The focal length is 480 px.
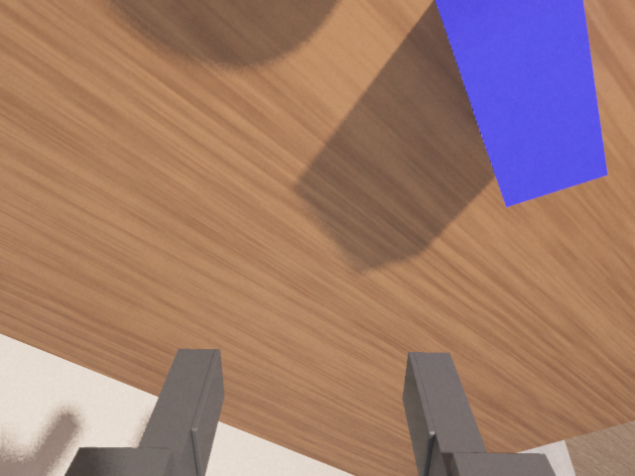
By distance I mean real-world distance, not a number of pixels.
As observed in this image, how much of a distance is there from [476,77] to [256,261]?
0.220 meters

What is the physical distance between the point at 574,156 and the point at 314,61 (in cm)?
13.3

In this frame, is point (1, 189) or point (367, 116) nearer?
point (367, 116)

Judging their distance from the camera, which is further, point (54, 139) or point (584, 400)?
point (584, 400)

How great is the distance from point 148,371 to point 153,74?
13.10 inches

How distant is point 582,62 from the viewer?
178 millimetres

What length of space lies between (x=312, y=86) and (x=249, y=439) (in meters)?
0.468

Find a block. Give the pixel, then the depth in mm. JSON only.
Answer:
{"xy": [529, 90], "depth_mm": 187}

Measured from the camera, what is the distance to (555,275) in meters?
0.353

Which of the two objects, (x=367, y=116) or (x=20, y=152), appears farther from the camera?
(x=20, y=152)

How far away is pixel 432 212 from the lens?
316mm

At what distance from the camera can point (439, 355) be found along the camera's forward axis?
15.0 cm

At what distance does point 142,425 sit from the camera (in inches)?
19.62

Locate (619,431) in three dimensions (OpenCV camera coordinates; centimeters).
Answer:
(121.6, 78.1, 191.2)

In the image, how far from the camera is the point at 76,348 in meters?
0.462

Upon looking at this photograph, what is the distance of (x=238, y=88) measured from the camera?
0.851ft

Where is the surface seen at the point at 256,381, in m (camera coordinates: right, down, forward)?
(-0.063, 0.148, 0.490)

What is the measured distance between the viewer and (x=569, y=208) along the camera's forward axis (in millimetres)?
307
